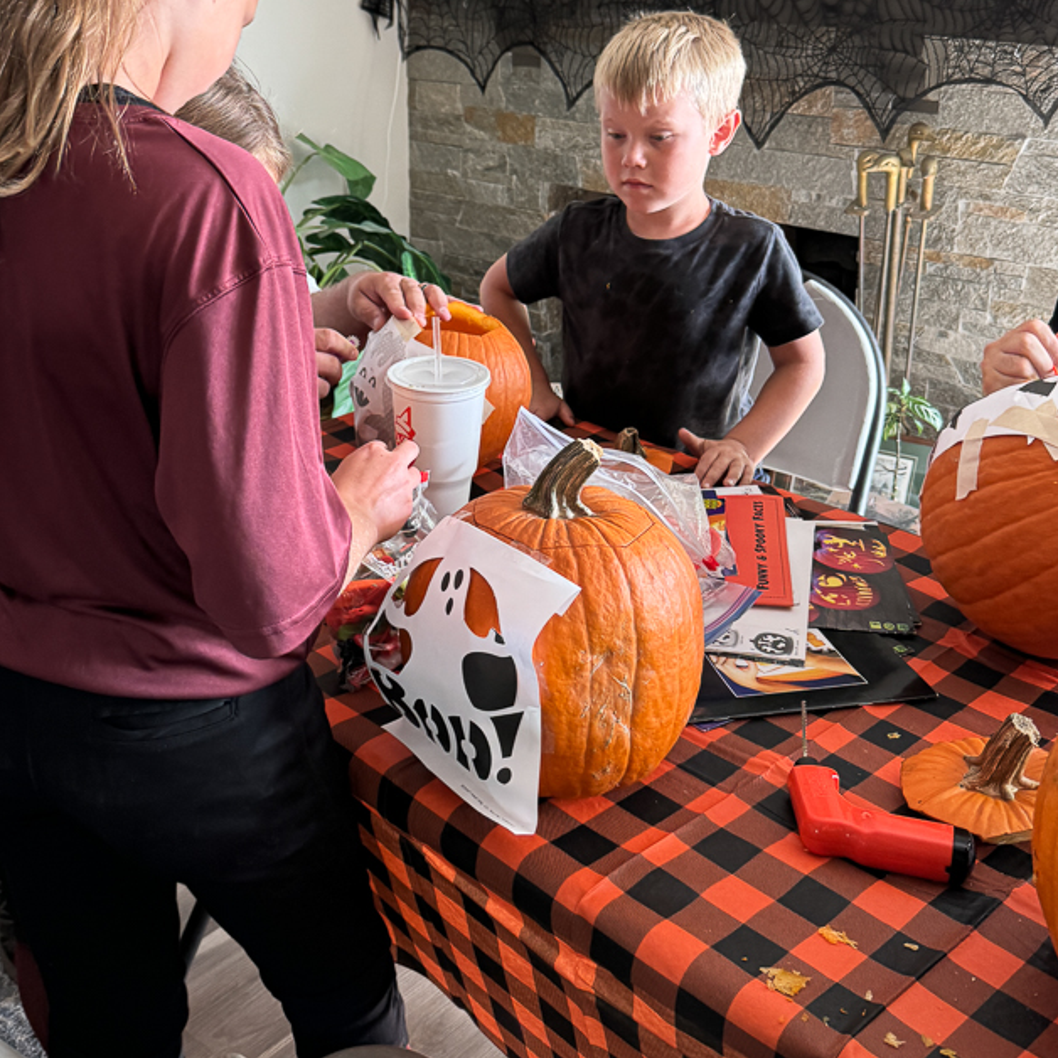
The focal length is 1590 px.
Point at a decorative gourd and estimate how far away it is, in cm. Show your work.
Position in the image: (603, 624)
Endpoints: (571, 442), (629, 780)
Size in pixels = sqrt((629 - 571)^2 + (780 - 442)^2) = 343 px
Actual size: about 30.1 cm
Depth = focal length * actual size / size in pixels = 1590 * 30.1 / 343 = 139.5 cm
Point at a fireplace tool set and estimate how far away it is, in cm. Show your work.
Position in the image: (897, 235)
Endpoints: (887, 379), (907, 128)
Size in pixels = sqrt((907 - 887)^2 + (379 - 128)^2) = 252 px
Actual size: about 57.8 cm
Depth = focal length * actual size / size in pixels = 1590 * 57.8 / 252 = 364.7 cm
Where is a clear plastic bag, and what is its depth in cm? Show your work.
Position in the image: (624, 482)
Endpoints: (511, 432), (725, 541)
Size in pixels = sqrt((725 - 511)^2 + (541 - 432)^2) = 240 px
Actual size: about 25.7 cm
Depth = focal length * actual size / size in pixels = 1590 * 25.7 / 240 = 170.3 cm
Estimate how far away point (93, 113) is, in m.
1.32
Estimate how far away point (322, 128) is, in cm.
450.4
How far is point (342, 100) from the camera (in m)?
4.54
